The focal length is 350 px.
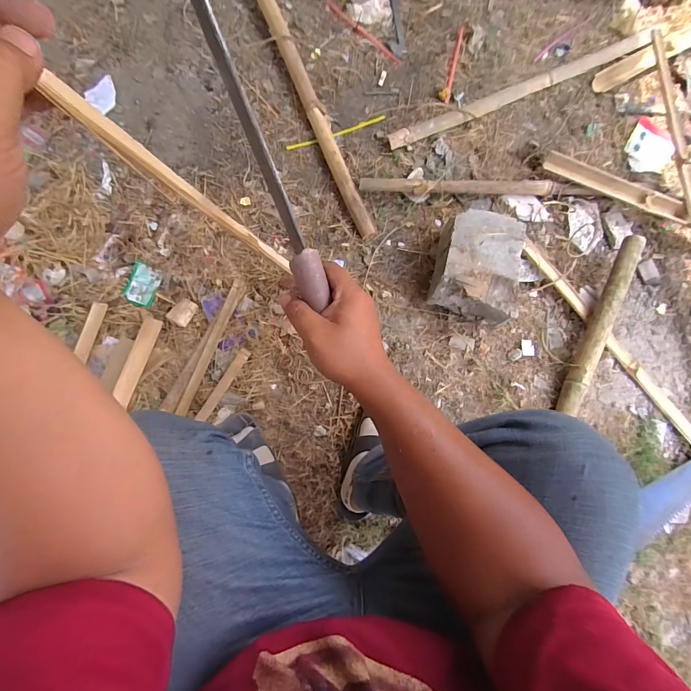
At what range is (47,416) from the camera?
0.197 meters

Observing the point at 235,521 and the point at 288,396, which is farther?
the point at 288,396

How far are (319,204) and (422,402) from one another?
23.82 inches

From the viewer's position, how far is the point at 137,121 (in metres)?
0.756

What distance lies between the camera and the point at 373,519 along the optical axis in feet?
2.258

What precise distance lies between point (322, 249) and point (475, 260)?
1.047 feet

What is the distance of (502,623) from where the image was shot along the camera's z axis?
260mm

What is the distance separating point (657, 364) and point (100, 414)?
0.976 meters

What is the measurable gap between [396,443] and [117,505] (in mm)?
211

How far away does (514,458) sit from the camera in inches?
13.71

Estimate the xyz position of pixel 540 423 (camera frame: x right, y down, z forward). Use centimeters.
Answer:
(19.7, 8.0, 35.5)

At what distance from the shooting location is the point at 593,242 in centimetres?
78.2

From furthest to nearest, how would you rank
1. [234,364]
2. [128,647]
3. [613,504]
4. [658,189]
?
1. [658,189]
2. [234,364]
3. [613,504]
4. [128,647]

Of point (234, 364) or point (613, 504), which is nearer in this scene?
point (613, 504)

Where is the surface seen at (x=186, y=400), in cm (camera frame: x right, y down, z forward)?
(-31.3, 10.9, 69.2)

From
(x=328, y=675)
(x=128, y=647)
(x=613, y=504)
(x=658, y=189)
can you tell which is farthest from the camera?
(x=658, y=189)

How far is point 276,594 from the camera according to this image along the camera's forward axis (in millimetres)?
334

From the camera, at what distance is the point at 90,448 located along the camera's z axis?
21.5 centimetres

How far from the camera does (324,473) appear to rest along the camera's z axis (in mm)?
694

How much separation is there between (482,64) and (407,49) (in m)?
0.175

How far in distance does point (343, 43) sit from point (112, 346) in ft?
2.755

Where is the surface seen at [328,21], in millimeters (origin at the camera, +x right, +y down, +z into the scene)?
(-40, -752, 831)
